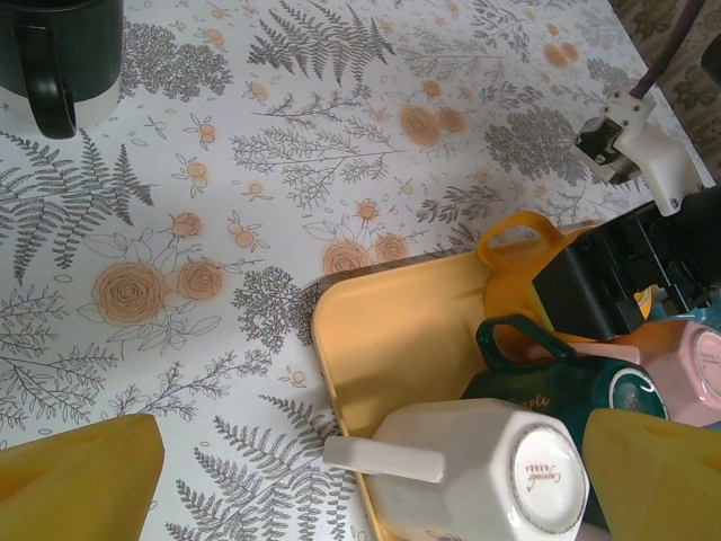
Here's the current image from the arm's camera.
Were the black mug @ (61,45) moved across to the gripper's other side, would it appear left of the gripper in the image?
No

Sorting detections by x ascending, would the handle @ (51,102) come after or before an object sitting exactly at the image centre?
Before

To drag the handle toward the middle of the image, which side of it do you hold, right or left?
Right

